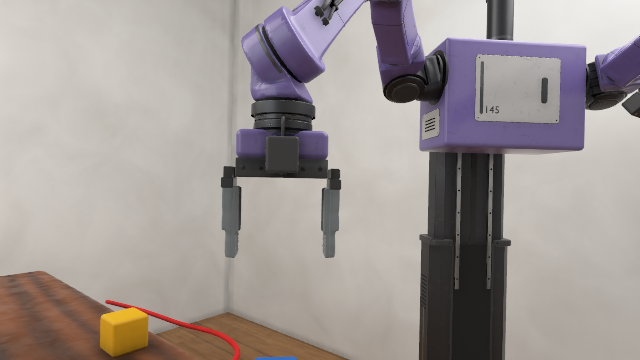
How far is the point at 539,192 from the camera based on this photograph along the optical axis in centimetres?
151.6

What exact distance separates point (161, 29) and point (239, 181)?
43.20 inches

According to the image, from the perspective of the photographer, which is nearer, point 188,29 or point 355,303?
point 355,303

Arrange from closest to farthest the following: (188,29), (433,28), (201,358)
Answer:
(433,28) → (201,358) → (188,29)

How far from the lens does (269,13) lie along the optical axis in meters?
2.549

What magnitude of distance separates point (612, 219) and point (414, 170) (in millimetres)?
792

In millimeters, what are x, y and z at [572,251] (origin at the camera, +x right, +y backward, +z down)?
(959, -1443, 271)

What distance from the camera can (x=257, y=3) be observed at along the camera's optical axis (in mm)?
2629

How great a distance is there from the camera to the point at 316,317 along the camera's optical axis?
2.254m

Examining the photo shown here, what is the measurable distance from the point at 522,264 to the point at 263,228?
1.576 m

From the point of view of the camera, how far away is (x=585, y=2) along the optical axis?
1.425 metres

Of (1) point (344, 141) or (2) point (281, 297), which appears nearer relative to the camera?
(1) point (344, 141)

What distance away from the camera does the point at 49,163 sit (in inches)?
76.22

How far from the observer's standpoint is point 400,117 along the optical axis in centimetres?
191.4

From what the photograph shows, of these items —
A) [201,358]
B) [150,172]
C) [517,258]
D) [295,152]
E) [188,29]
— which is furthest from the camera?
[188,29]

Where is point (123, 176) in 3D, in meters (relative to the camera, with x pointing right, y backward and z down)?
(-1.146, -2.216, -0.020)

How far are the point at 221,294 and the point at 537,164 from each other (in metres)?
2.198

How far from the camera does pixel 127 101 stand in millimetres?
2225

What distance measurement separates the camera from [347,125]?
2125mm

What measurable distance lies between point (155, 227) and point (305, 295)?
3.357ft

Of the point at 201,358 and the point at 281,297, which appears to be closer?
the point at 201,358

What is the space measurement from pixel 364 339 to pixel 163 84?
76.18 inches

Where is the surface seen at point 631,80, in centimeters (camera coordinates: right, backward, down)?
(66.5, -81.1, -21.2)
